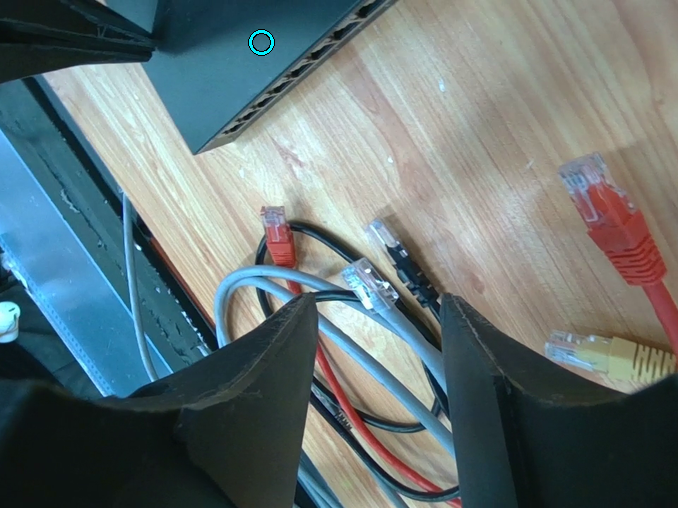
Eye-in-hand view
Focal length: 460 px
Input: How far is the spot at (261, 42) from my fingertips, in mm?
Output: 109mm.
